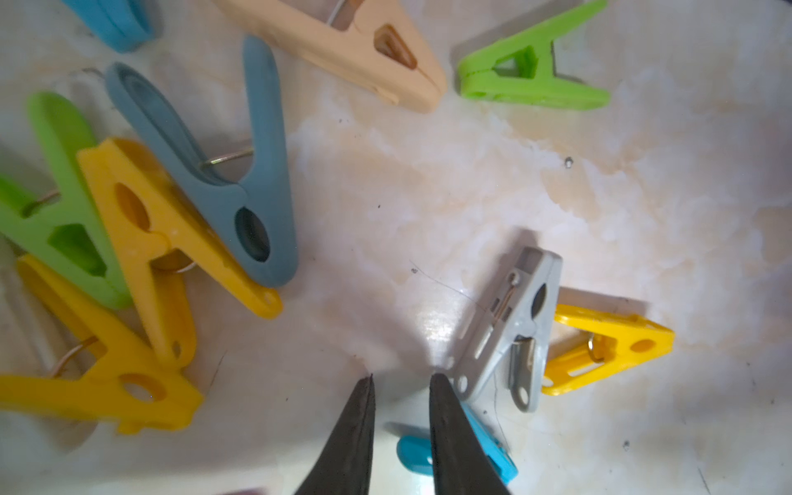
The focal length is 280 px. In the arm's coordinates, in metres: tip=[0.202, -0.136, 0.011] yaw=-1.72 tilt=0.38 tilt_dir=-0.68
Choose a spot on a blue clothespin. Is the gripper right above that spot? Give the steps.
Blue clothespin: pixel (229, 203)
Spot straight below the gripper: (396, 391)
Gap right in the image: about -0.043 m
Gap up in the image: about 0.062 m
Image right, in the arm's axes = (cos(yaw), sin(yaw)) = (cos(-1.72), sin(-1.72)) = (-0.149, -0.989)
Image up, in the arm's axes = (-sin(yaw), cos(yaw)) = (0.989, -0.149)
Move = gap right * image right + gap up * image up = -0.043 * (-0.149, -0.989) + 0.062 * (0.989, -0.149) = (0.068, 0.033) m
Target = tip + move = (0.202, -0.136) + (0.068, 0.033) = (0.270, -0.103) m
Length of the move = sqrt(0.068^2 + 0.033^2) = 0.076 m
Lined up (within 0.02 m)? 0.076 >= 0.02, so no
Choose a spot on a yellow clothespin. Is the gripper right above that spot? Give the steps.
Yellow clothespin: pixel (163, 239)
Spot straight below the gripper: (396, 391)
Gap right in the image: about -0.059 m
Gap up in the image: about 0.054 m
Image right, in the arm's axes = (cos(yaw), sin(yaw)) = (cos(-1.72), sin(-1.72)) = (-0.149, -0.989)
Image up, in the arm's axes = (-sin(yaw), cos(yaw)) = (0.989, -0.149)
Move = gap right * image right + gap up * image up = -0.059 * (-0.149, -0.989) + 0.054 * (0.989, -0.149) = (0.062, 0.050) m
Target = tip + move = (0.202, -0.136) + (0.062, 0.050) = (0.264, -0.086) m
Length of the move = sqrt(0.062^2 + 0.050^2) = 0.080 m
Lined up (within 0.02 m)? 0.080 >= 0.02, so no
